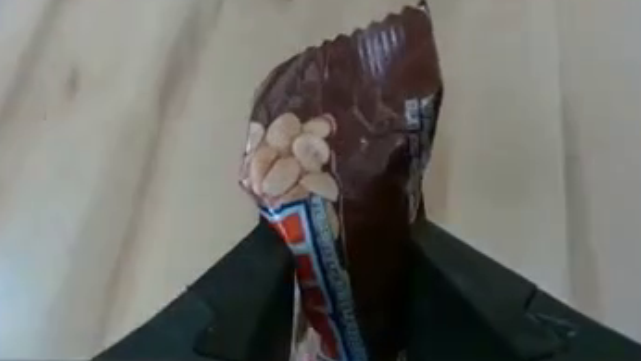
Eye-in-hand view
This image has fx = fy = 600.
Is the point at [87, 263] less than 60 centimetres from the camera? Yes
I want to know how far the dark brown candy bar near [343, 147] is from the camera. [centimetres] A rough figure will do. About 9 centimetres
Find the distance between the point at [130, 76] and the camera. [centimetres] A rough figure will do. About 33 centimetres
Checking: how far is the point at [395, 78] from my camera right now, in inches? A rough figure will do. About 4 inches
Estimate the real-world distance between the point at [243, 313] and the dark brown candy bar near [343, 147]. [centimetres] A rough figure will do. About 3 centimetres
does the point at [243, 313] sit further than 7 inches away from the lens No
